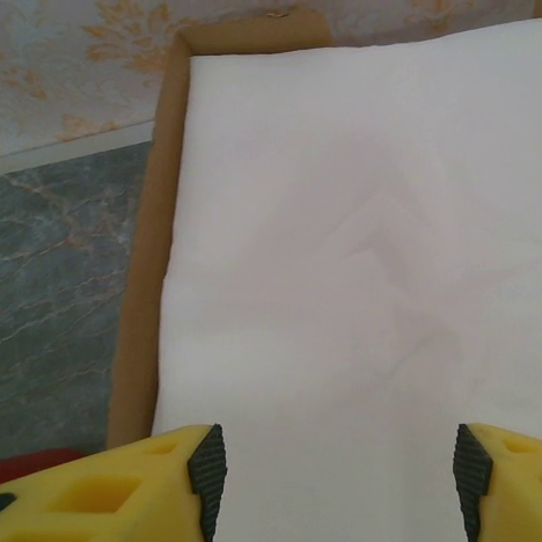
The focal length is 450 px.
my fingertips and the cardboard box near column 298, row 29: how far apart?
The fingertips are 6.6 inches from the cardboard box near column 298, row 29.
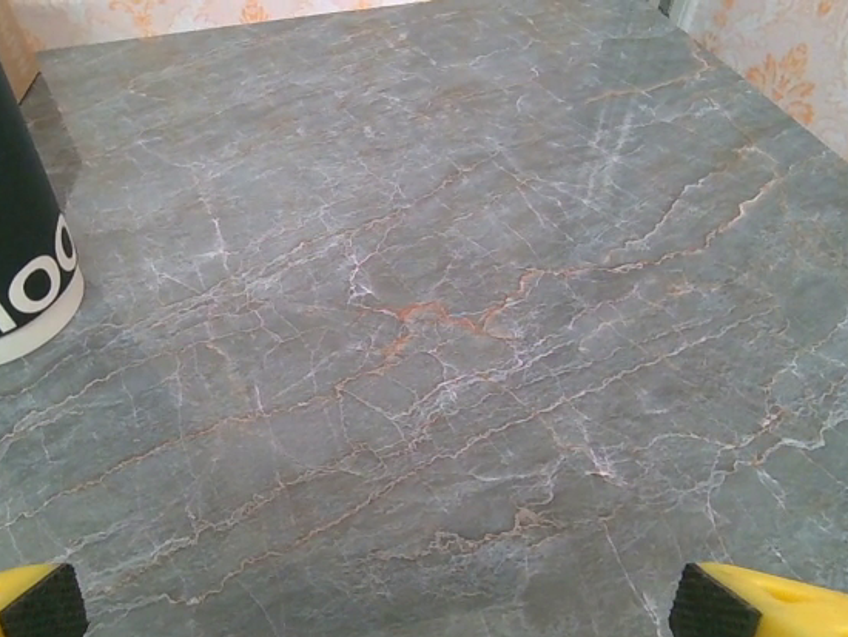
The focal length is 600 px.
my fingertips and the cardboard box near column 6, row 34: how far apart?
The fingertips are 13.6 inches from the cardboard box.
